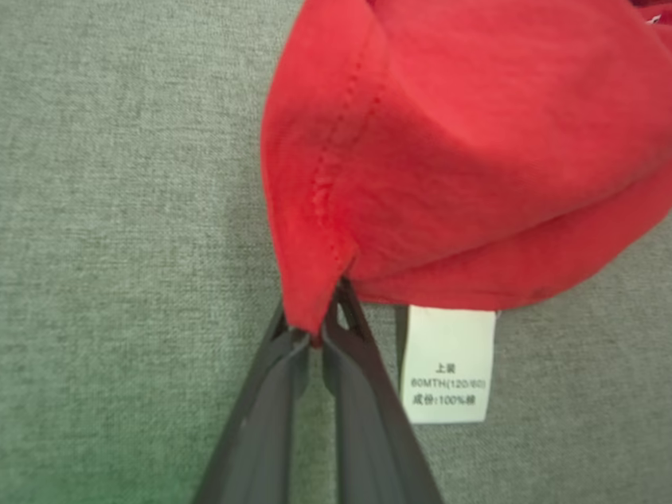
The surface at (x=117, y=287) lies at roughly 9.0 centimeters from the camera.
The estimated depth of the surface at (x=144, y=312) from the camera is 9.0 centimeters.
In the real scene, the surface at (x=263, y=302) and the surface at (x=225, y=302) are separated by 0.9 centimeters, point to point.
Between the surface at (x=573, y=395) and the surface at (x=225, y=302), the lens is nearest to the surface at (x=225, y=302).
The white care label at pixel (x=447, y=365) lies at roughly 10.8 centimeters from the camera.
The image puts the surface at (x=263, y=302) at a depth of 9.7 centimeters.
